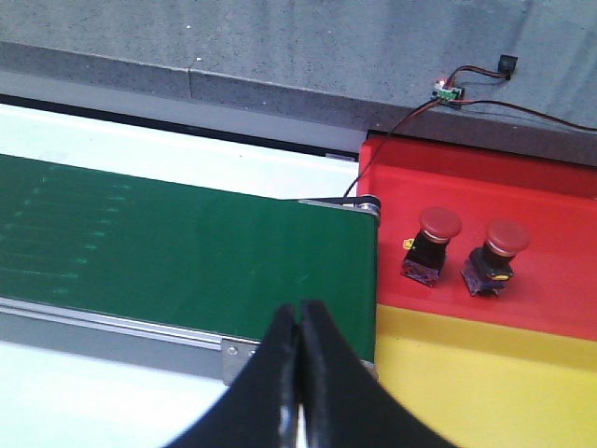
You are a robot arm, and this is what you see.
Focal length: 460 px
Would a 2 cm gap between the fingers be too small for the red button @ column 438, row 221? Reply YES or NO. YES
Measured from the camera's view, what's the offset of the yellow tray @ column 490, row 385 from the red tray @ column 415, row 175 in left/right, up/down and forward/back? 1.2 cm right / 19.3 cm down / 19.1 cm back
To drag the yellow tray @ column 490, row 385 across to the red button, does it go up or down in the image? up
